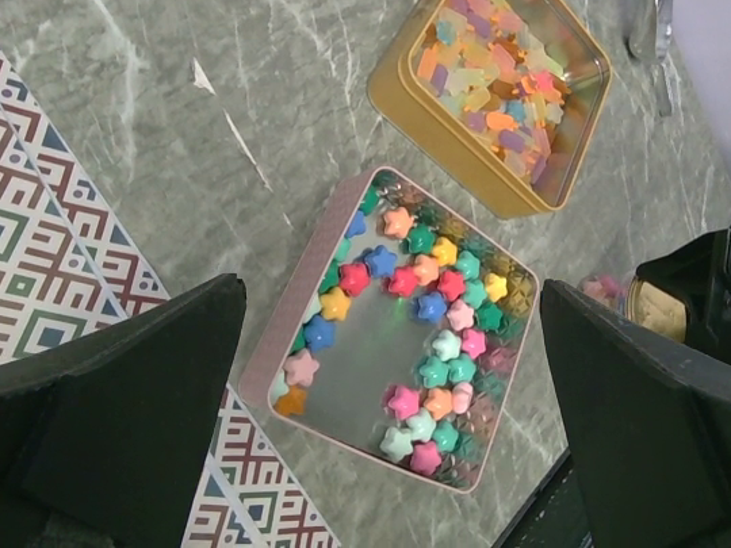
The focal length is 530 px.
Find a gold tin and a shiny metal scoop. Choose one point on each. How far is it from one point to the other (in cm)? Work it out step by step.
Gold tin: pixel (397, 94), depth: about 38.6 cm
Shiny metal scoop: pixel (653, 19), depth: about 60.4 cm
Difference across the image: about 32.1 cm
Depth difference = 60.4 - 38.6 = 21.8 cm
Distance = sqrt(difference across the image^2 + depth difference^2) = sqrt(32.1^2 + 21.8^2) = 38.8 cm
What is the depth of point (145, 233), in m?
0.310
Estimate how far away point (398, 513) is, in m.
0.382
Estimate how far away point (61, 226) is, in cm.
28.6
